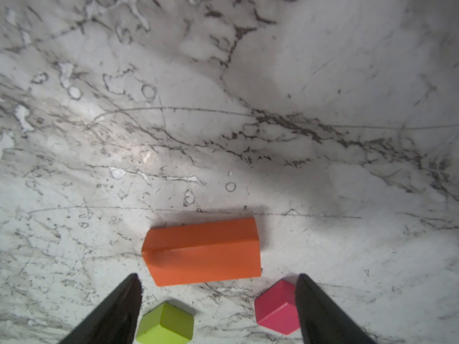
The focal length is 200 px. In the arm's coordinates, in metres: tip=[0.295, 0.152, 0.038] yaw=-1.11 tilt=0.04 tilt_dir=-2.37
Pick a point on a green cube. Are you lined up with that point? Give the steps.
Green cube: pixel (167, 325)
Going straight down, the gripper lands at: (217, 263)
Error right in the picture ≈ -0.035 m
Error up in the picture ≈ -0.065 m
Picture right, in the arm's axes = (cos(yaw), sin(yaw)) = (cos(-1.11), sin(-1.11)) = (0.445, -0.896)
Picture up, in the arm's axes = (-sin(yaw), cos(yaw)) = (0.896, 0.445)
Move = error right · picture right + error up · picture up = -0.035 · (0.445, -0.896) + (-0.065) · (0.896, 0.445) = (-0.074, 0.002) m
New position = tip + move = (0.295, 0.152) + (-0.074, 0.002) = (0.221, 0.154) m
Distance to move = √((-0.074)² + 0.002²) = 0.074 m
Lined up (within 0.02 m)? 0.074 ≥ 0.02, so no
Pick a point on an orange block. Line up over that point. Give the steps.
Orange block: pixel (210, 251)
Going straight down, the gripper lands at: (217, 263)
Error right in the picture ≈ -0.003 m
Error up in the picture ≈ 0.008 m
Picture right, in the arm's axes = (cos(yaw), sin(yaw)) = (cos(-1.11), sin(-1.11)) = (0.445, -0.896)
Picture up, in the arm's axes = (-sin(yaw), cos(yaw)) = (0.896, 0.445)
Move = error right · picture right + error up · picture up = -0.003 · (0.445, -0.896) + 0.008 · (0.896, 0.445) = (0.006, 0.006) m
New position = tip + move = (0.295, 0.152) + (0.006, 0.006) = (0.301, 0.158) m
Distance to move = √(0.006² + 0.006²) = 0.008 m
Lined up before the move (within 0.02 m)? 0.008 < 0.02, so yes
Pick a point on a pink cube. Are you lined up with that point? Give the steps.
Pink cube: pixel (274, 305)
Going straight down, the gripper lands at: (217, 263)
Error right in the picture ≈ 0.038 m
Error up in the picture ≈ -0.045 m
Picture right, in the arm's axes = (cos(yaw), sin(yaw)) = (cos(-1.11), sin(-1.11)) = (0.445, -0.896)
Picture up, in the arm's axes = (-sin(yaw), cos(yaw)) = (0.896, 0.445)
Move = error right · picture right + error up · picture up = 0.038 · (0.445, -0.896) + (-0.045) · (0.896, 0.445) = (-0.023, -0.054) m
New position = tip + move = (0.295, 0.152) + (-0.023, -0.054) = (0.272, 0.098) m
Distance to move = √((-0.023)² + (-0.054)²) = 0.059 m
Lined up (within 0.02 m)? 0.059 ≥ 0.02, so no
